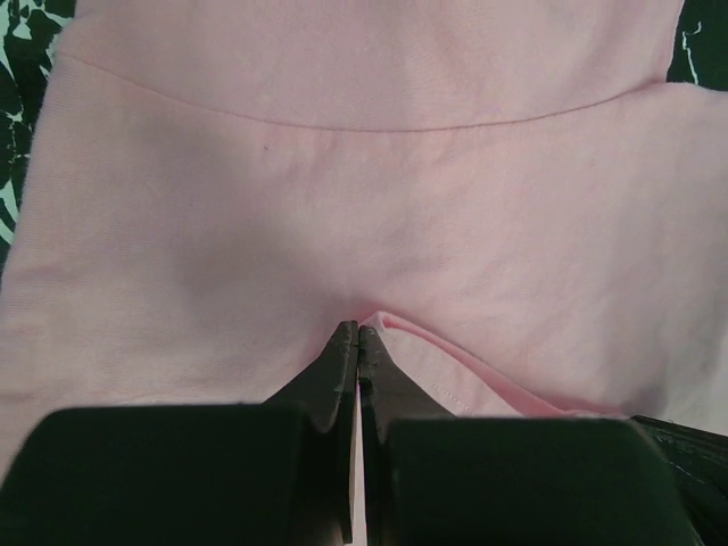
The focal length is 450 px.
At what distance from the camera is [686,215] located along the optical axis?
0.680 feet

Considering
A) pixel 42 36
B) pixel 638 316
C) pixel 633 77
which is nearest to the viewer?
pixel 42 36

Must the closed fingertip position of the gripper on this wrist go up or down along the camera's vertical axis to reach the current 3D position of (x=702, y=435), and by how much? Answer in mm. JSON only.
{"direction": "down", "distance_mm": 56}

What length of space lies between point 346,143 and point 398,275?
0.05 m

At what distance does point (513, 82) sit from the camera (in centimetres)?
15.9

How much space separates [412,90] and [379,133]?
0.060 ft

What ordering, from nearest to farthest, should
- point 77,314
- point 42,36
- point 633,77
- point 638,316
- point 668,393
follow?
point 42,36 → point 77,314 → point 633,77 → point 638,316 → point 668,393

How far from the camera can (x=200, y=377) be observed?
15.4 cm

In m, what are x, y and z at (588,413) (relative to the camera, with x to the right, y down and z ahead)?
(0.114, 0.070, 0.225)

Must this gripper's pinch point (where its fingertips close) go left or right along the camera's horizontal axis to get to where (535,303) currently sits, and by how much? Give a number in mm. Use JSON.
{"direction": "right", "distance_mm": 76}

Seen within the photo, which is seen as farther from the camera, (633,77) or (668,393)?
(668,393)

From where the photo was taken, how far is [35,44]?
0.372 feet

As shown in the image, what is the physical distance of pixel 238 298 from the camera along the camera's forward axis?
150 mm

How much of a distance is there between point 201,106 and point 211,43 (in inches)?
0.69

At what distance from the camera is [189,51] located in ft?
0.41

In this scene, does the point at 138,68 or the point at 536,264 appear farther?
the point at 536,264

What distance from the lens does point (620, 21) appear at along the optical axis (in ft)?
0.54

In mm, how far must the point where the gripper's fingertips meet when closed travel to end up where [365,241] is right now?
33

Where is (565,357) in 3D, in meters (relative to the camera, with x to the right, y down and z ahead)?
(0.095, 0.038, 0.209)

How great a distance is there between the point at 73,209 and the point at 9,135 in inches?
0.92

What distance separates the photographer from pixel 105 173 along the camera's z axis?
0.416 ft

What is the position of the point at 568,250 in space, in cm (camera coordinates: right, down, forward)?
(8.7, -1.1, 19.0)

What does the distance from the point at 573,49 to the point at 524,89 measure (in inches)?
0.97

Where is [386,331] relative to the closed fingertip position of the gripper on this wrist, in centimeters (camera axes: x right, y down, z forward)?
(1.0, 0.2, 2.1)

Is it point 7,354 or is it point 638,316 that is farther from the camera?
point 638,316

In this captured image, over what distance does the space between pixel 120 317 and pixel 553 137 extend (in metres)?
0.17

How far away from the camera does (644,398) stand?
23.9 centimetres
